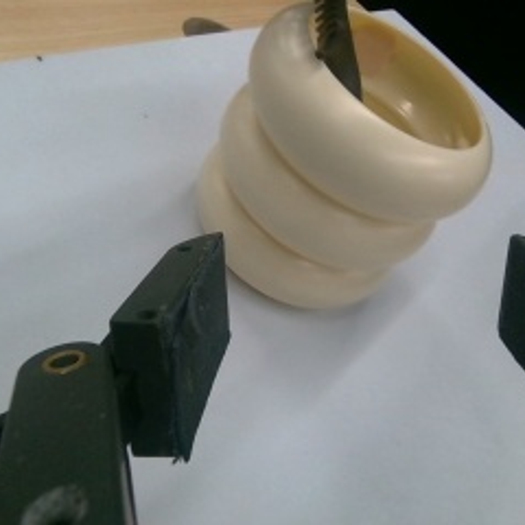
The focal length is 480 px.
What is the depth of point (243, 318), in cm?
20.5
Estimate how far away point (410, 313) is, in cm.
25.6
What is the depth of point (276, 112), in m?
0.157
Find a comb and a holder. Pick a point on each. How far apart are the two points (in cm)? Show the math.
Comb: pixel (337, 42), depth ≈ 15.9 cm
Holder: pixel (335, 187), depth ≈ 16.1 cm
Difference across the image ≈ 4.8 cm
Depth difference = 16.1 − 15.9 = 0.2 cm
Straight-line distance = √(difference across the image² + depth difference²) = √(4.8² + 0.2²) = 4.8 cm
